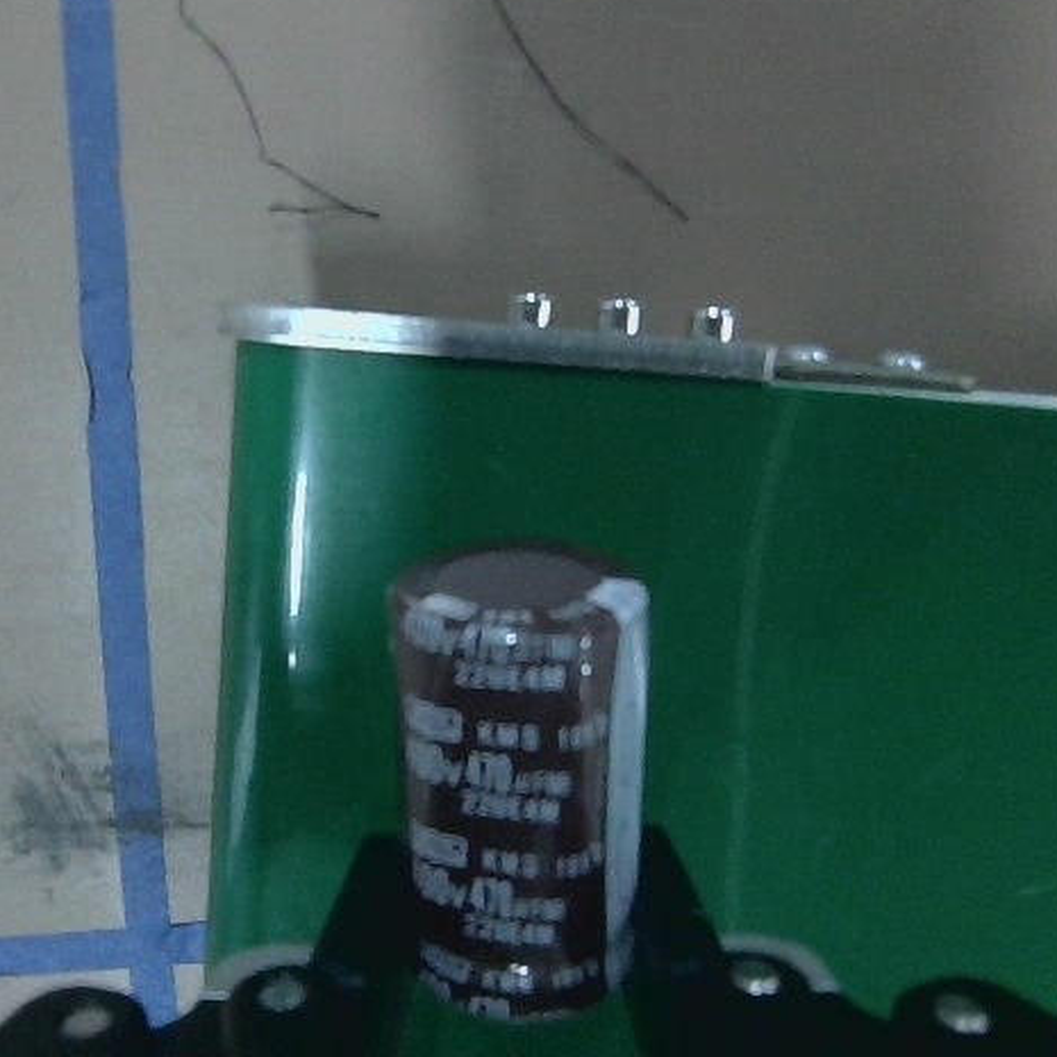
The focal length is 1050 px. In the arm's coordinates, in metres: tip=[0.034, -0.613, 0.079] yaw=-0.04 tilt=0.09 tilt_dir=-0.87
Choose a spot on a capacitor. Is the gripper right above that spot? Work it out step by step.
Capacitor: pixel (519, 637)
Spot straight below the gripper: (503, 892)
Gap right in the image ≈ -0.002 m
Gap up in the image ≈ 0.049 m
Image right, in the arm's axes = (cos(yaw), sin(yaw)) = (cos(-0.04), sin(-0.04)) = (0.999, -0.040)
Image up, in the arm's axes = (-sin(yaw), cos(yaw)) = (0.040, 0.999)
Move = gap right × image right + gap up × image up = -0.002 × (0.999, -0.040) + 0.049 × (0.040, 0.999) = (0.000, 0.049) m
Target = tip + move = (0.034, -0.613) + (0.000, 0.049) = (0.034, -0.564) m
Length of the move = √(0.000² + 0.049²) = 0.049 m
Lined up (within 0.02 m)? 0.049 ≥ 0.02, so no
